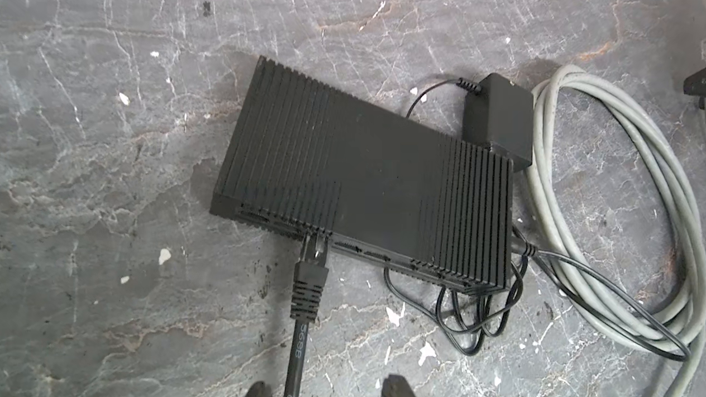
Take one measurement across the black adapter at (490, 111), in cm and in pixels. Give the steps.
Actual span ≈ 4.6 cm
Edges: (466, 96), (531, 137)
Apparent span = √((531 − 466)² + (137 − 96)²) = 77 px
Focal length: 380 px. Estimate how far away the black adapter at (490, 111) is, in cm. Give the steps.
Depth = focal length × actual span / apparent span = 380 × 4.6 / 77 = 22.7 cm
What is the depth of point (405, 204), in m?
0.176
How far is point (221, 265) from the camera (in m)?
0.165
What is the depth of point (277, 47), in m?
0.208
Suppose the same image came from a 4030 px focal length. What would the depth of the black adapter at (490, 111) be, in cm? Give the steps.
Depth = focal length × actual span / apparent span = 4030 × 4.6 / 77 = 240.8 cm
